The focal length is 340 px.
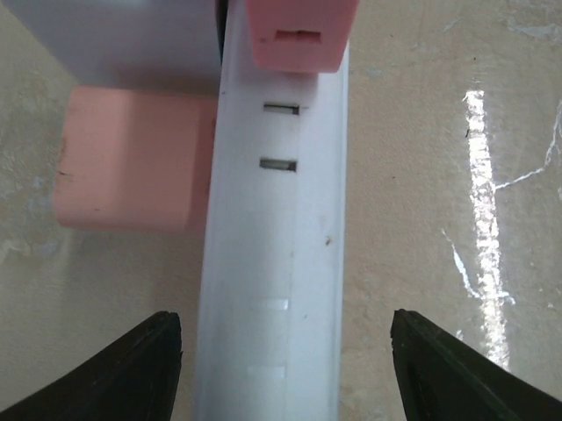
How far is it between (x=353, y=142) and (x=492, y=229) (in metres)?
0.070

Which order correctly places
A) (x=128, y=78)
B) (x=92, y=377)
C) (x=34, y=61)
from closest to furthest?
(x=92, y=377) → (x=128, y=78) → (x=34, y=61)

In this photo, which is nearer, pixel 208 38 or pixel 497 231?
pixel 208 38

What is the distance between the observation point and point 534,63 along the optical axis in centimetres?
15.6

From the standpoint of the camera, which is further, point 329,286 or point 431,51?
point 431,51

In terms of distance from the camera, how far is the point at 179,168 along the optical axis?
95 millimetres

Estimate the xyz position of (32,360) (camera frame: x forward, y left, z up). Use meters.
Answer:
(0.153, 0.113, -0.067)

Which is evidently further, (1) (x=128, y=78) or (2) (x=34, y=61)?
(2) (x=34, y=61)

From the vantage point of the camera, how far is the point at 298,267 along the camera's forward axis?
76 mm

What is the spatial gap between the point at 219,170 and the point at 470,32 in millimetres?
154

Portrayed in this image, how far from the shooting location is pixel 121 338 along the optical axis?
3.00 inches

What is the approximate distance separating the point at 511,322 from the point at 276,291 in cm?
11.5

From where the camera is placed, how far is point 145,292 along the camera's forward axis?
15.4cm

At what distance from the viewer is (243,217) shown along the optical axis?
78mm

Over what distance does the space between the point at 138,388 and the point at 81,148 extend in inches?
2.56

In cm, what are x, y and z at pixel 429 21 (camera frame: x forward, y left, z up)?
(16.5, -7.2, 9.3)

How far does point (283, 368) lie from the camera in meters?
0.072

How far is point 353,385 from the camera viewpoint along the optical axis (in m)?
0.138

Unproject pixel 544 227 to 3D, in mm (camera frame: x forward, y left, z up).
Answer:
(142, -110, -7)

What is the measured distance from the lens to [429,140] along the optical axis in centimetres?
15.4

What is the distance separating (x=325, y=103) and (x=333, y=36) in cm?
1.8

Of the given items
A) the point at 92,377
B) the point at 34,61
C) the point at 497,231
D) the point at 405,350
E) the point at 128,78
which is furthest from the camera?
the point at 34,61
